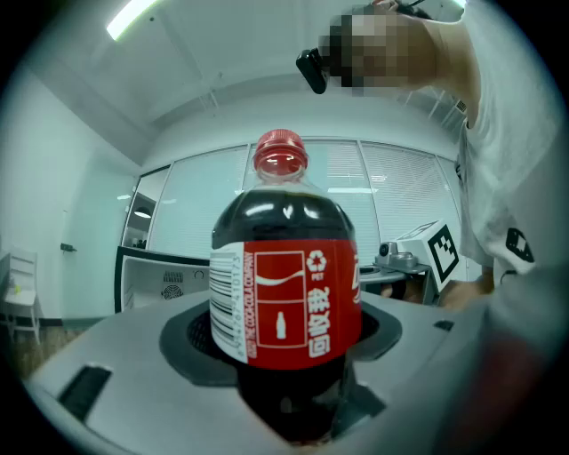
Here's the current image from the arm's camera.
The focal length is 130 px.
what's the real distance the spot at (320, 153) to the bottle near (284, 294)
A: 58.4 cm B: 616.3 cm C: 280.9 cm D: 128.1 cm
D
Which object lies further away from the lens, the spot at (180, 131) or the spot at (173, 210)?
A: the spot at (173, 210) B: the spot at (180, 131)
B
The spot at (171, 163) is how far from the camera?
A: 128.5 cm B: 81.1 cm C: 203.8 cm
A
Say how far the spot at (173, 210) is from the spot at (180, 131).
A: 297.2 cm B: 139.7 cm
B
Need depth of the bottle near (284, 294) from the camera.
A: 5.1 cm B: 2.5 cm C: 10.3 cm
A
Estimate the camera's range to the spot at (361, 164).
A: 48.4 cm B: 23.0 cm C: 11.0 cm D: 101.6 cm
D
Which is closer to the camera if you compare the spot at (320, 153) and the spot at (221, 139)?
A: the spot at (221, 139) B: the spot at (320, 153)
B
What is the depth value of the spot at (350, 132)?
A: 52.6 cm B: 110.9 cm
B
